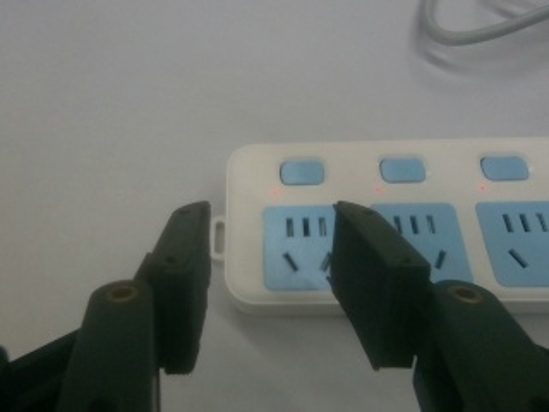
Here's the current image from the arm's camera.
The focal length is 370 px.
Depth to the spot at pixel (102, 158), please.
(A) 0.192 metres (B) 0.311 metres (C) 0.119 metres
A
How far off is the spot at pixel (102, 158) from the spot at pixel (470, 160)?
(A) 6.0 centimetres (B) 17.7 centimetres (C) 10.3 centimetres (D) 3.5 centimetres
B
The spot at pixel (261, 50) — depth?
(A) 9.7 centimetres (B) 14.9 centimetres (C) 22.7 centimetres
C
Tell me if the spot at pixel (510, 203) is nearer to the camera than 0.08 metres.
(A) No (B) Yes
A
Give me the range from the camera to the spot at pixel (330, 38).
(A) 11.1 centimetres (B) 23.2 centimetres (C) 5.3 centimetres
B
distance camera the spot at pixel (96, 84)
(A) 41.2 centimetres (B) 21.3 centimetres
B
